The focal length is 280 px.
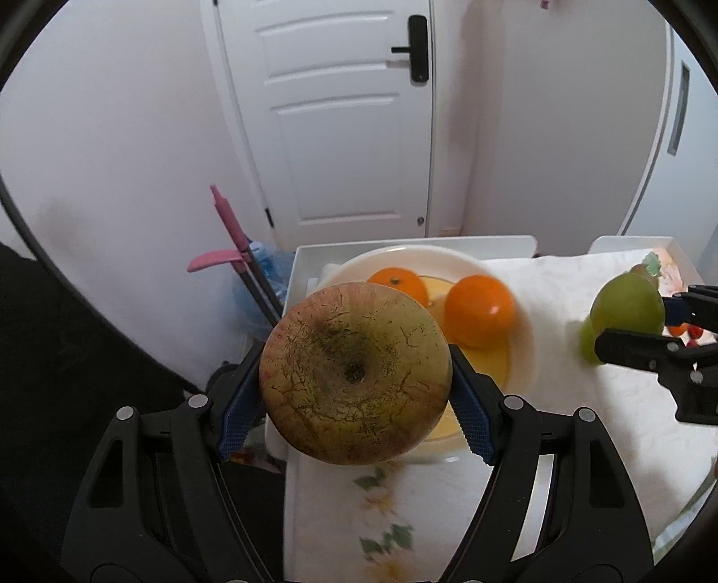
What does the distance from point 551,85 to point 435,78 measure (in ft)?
1.621

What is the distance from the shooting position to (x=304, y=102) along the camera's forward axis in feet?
2.878

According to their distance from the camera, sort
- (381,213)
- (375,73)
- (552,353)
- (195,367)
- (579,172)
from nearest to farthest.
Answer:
(552,353)
(579,172)
(195,367)
(375,73)
(381,213)

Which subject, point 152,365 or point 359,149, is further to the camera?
point 359,149

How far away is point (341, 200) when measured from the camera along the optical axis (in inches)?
47.88

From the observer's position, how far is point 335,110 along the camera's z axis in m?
0.906

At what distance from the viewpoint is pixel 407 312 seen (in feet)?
0.296

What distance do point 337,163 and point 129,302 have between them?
3.006 feet

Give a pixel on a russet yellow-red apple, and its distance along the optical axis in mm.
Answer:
[355, 372], 80 mm

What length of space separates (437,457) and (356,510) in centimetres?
7.1

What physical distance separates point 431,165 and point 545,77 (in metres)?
0.667

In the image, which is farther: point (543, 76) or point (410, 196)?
point (410, 196)

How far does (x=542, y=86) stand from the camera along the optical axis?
1.501 feet

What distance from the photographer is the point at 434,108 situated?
2.928ft

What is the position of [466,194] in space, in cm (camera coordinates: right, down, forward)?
(50.6, -37.4, 118.2)

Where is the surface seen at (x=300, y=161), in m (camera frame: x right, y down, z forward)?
(-0.236, -0.469, 1.064)

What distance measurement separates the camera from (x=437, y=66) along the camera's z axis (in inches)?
29.95

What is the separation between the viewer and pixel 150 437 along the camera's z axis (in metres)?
0.052
